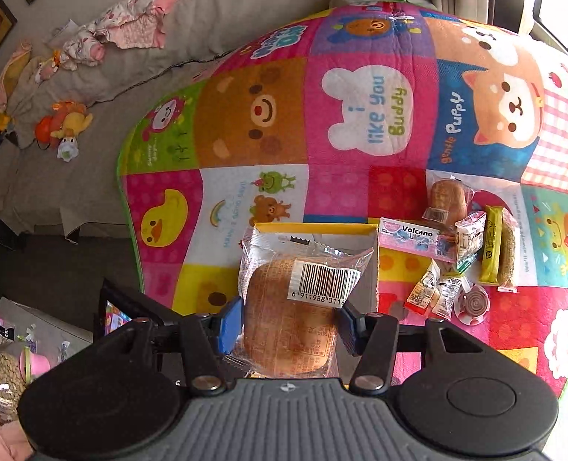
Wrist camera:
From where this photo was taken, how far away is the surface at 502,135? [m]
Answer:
~0.316 m
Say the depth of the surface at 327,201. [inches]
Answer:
~17.2 in
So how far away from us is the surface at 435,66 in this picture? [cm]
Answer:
~30.4 cm
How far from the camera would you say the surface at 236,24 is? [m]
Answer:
~0.759 m
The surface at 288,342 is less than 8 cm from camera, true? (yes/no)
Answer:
No
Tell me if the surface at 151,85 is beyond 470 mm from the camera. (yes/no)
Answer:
Yes
